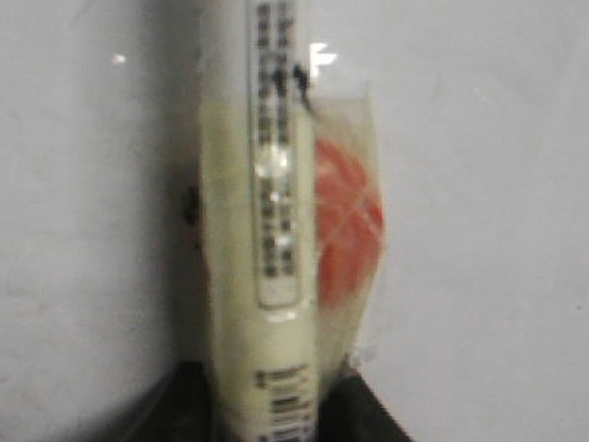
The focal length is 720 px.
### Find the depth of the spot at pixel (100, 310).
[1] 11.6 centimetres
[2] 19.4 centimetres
1

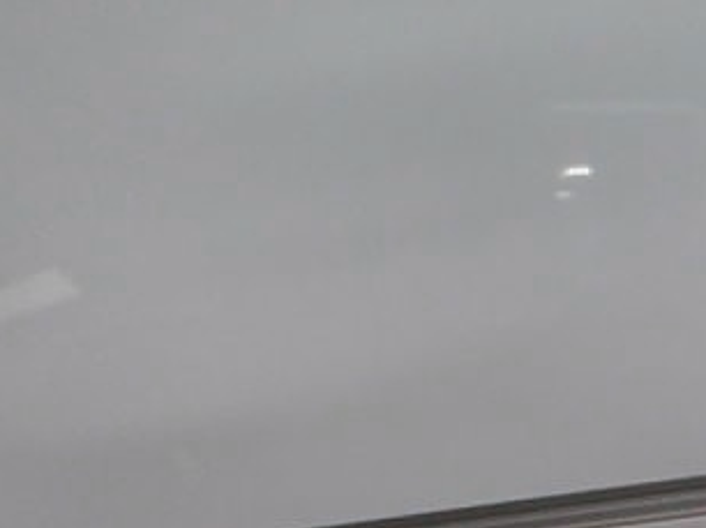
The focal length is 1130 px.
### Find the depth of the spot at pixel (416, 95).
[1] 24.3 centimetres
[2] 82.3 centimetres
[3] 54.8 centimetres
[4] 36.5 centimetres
1

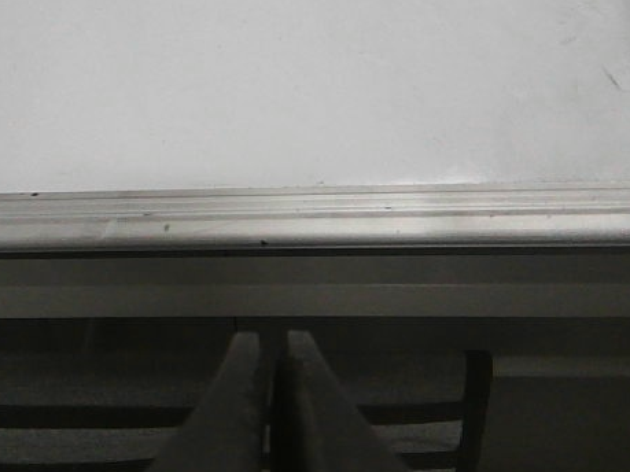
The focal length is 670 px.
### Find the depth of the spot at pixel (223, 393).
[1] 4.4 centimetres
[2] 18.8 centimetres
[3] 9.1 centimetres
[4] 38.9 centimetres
3

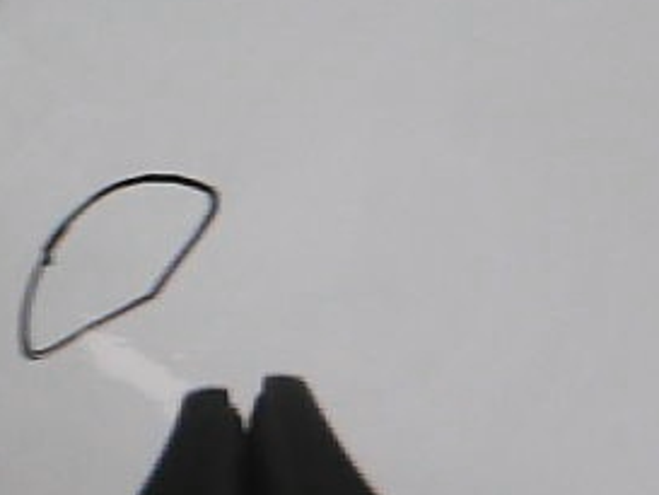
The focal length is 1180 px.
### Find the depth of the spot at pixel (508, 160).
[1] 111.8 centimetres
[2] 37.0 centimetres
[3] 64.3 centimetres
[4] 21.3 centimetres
2

